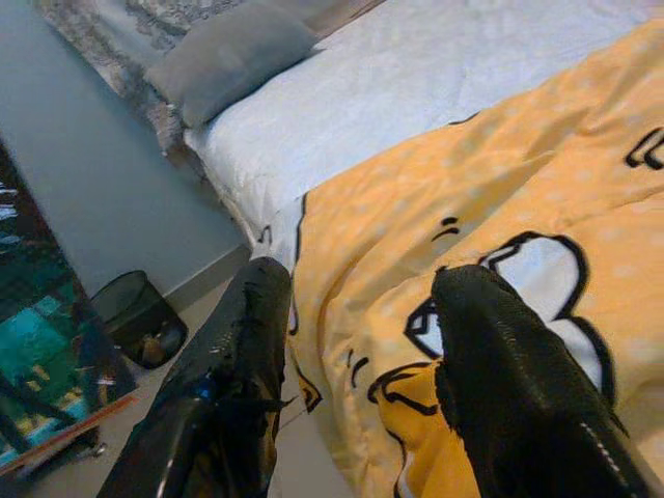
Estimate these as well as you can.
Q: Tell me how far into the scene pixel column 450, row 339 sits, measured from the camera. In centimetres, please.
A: 9.0 cm
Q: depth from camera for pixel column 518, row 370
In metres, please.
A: 0.064 m
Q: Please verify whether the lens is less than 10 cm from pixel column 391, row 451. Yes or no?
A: no
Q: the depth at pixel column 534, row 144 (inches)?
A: 13.8 in
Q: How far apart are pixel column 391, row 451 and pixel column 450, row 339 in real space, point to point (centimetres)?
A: 23.6 cm
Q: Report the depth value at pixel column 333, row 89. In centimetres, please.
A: 80.7 cm
